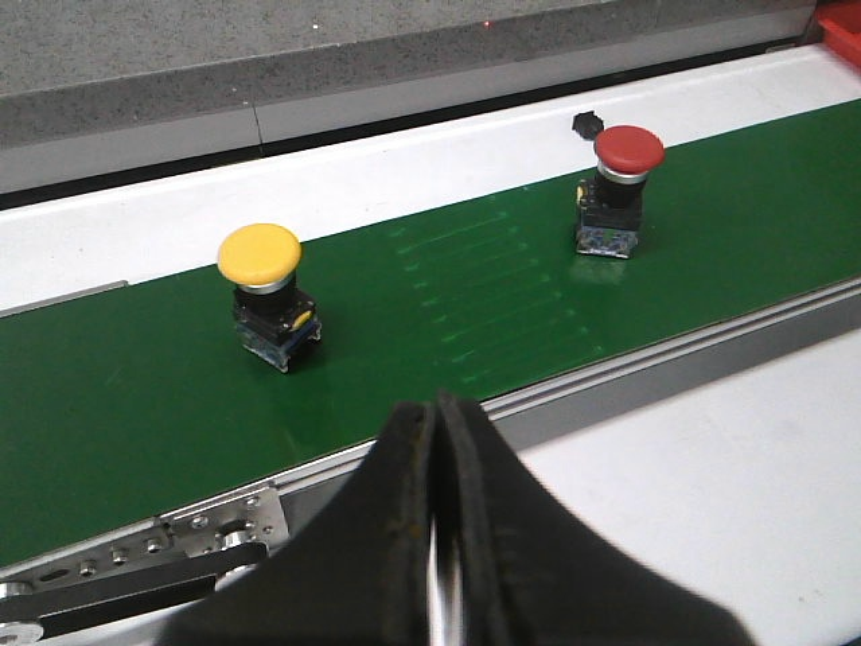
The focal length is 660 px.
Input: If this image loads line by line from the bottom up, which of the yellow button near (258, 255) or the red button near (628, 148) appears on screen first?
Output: the yellow button
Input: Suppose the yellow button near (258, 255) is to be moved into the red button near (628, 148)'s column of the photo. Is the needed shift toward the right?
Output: yes
